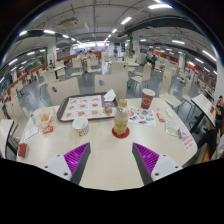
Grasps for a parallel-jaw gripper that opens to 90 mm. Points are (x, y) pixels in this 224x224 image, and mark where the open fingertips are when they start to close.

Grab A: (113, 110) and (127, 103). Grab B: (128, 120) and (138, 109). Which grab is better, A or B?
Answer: A

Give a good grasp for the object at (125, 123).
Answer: [[112, 108], [130, 105]]

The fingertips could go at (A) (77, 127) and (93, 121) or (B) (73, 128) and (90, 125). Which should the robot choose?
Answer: B

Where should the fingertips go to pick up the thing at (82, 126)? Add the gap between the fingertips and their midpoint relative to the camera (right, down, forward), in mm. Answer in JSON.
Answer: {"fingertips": [[73, 130], [89, 124]], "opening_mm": 90, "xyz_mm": [-154, 80, 411]}

